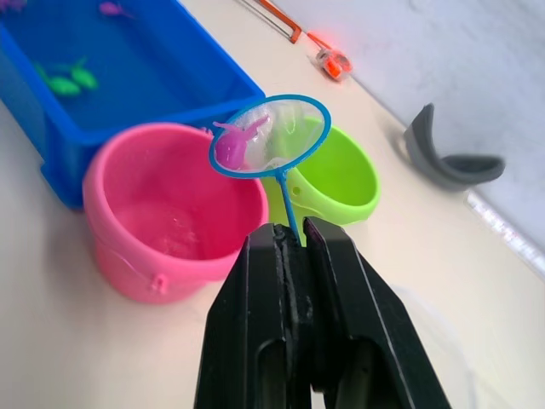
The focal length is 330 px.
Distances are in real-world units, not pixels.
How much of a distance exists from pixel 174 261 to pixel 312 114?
0.12 m

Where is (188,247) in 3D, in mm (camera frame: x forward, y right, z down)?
(264, -66, 36)

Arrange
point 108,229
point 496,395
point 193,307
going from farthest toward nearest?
point 496,395, point 193,307, point 108,229

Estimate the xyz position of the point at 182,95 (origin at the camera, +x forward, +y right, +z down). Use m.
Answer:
(0.384, -0.103, -0.123)

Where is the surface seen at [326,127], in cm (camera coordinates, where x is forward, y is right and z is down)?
(19.7, 3.2, -4.4)

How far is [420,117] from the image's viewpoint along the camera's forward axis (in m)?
0.59

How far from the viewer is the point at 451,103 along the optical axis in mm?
636

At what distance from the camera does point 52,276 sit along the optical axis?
22.8cm

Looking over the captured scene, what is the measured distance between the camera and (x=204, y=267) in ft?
0.60

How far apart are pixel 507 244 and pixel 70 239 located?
690mm

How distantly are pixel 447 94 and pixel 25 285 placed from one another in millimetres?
699

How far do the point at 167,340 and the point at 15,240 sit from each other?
126 mm

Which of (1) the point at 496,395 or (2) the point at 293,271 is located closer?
(2) the point at 293,271

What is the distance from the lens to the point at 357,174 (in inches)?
13.40

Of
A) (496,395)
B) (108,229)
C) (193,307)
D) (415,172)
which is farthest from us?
(415,172)

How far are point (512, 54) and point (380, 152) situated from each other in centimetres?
27.7

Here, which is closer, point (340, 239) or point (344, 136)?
point (340, 239)

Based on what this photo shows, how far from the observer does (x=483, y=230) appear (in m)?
0.59

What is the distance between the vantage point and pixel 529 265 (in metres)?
0.60

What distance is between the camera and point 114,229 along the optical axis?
6.92 inches

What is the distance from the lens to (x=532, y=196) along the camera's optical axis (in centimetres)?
64.1

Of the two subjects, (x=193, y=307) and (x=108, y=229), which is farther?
(x=193, y=307)

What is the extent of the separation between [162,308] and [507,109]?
66.1 centimetres
